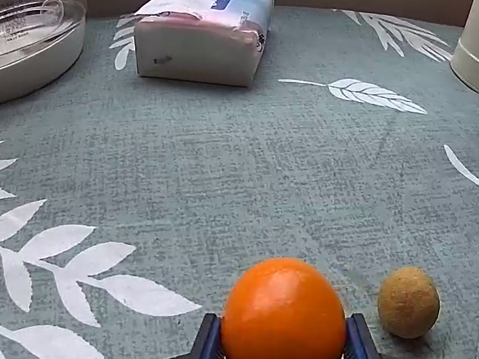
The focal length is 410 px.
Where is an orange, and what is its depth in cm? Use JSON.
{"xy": [283, 314], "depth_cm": 10.5}
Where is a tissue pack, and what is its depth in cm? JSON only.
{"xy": [205, 27], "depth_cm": 26.0}
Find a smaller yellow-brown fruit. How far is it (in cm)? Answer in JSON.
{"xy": [408, 303], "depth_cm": 15.3}
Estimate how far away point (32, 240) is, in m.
0.171
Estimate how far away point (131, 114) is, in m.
0.245
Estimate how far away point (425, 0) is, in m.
0.528
